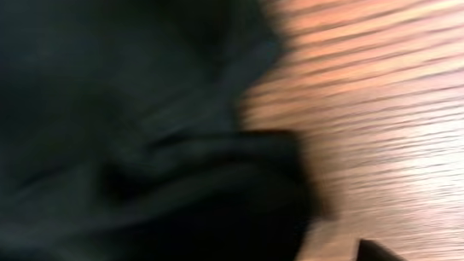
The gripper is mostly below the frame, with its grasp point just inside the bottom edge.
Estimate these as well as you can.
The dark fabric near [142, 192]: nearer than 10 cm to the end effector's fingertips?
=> yes
